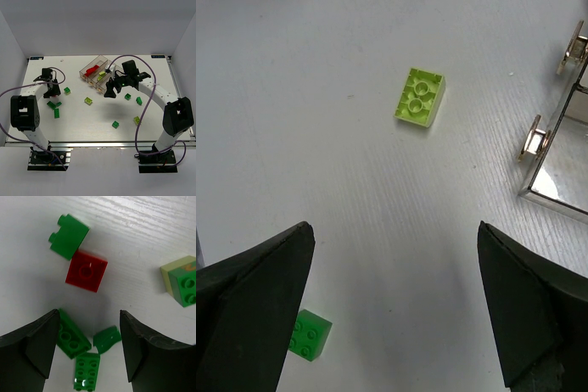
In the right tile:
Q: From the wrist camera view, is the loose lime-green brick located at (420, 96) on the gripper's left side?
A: No.
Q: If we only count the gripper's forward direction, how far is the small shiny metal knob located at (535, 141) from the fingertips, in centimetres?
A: Approximately 11.1 cm.
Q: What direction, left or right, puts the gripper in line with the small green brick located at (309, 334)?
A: Left.
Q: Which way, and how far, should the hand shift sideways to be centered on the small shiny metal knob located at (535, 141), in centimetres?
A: 10.2 cm to the right.
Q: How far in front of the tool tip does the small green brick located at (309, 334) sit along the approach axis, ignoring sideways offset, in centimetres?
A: Approximately 0.7 cm.
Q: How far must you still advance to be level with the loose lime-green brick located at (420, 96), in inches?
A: Approximately 6.7 in.
